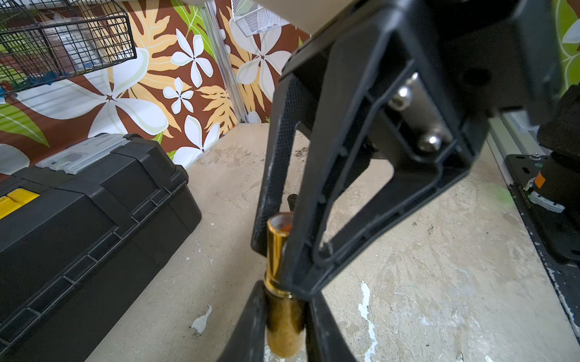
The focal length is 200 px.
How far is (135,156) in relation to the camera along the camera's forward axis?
0.957 feet

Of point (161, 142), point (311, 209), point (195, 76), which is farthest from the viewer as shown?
point (195, 76)

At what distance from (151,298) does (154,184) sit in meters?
0.163

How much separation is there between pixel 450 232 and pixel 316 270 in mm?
318

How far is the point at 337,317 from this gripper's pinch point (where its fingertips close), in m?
0.193

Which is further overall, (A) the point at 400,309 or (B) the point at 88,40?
(B) the point at 88,40

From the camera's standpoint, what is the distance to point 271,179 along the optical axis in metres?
0.090

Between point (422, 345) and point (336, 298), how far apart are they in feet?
0.308

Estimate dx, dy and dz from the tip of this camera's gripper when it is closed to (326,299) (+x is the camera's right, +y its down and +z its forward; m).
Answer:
(0.049, 0.096, 0.166)

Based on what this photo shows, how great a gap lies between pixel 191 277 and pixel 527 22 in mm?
394

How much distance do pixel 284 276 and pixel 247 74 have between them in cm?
78.1

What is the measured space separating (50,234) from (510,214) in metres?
0.585

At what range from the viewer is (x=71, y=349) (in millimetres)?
247

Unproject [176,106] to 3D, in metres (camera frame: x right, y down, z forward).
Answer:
(-0.329, -0.197, 0.600)

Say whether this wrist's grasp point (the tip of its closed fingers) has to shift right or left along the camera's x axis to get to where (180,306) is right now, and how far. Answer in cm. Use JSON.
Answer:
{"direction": "left", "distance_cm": 15.5}

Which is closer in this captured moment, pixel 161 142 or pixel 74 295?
pixel 74 295

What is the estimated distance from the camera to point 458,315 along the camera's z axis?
222mm

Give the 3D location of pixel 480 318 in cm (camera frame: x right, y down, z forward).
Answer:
(20.6, 14.1, 21.6)

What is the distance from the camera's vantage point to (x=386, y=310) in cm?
23.9

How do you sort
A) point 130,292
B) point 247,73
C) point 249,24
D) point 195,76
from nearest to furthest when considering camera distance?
point 130,292 → point 249,24 → point 195,76 → point 247,73

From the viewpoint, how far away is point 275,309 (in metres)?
0.082

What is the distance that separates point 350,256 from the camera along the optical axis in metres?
0.074

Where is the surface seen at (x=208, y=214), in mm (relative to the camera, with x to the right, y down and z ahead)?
(-167, 73, 426)

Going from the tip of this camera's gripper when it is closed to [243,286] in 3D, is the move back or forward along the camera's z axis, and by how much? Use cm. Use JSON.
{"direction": "forward", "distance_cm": 20.1}

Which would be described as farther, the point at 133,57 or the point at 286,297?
the point at 133,57

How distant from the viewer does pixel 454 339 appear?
8.22 inches

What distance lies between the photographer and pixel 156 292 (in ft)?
1.039
